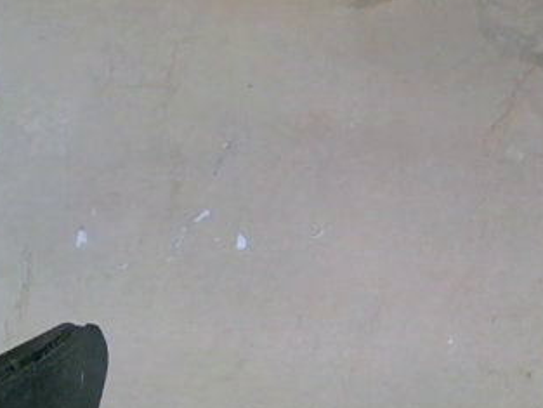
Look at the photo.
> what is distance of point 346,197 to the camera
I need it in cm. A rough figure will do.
37 cm.
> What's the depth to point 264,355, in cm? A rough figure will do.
The camera is 34 cm from point 264,355.
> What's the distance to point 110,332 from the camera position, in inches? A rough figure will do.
13 in from the camera.
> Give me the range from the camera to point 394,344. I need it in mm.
Its depth is about 352 mm.
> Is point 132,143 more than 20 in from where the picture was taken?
no
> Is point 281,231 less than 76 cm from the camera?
yes
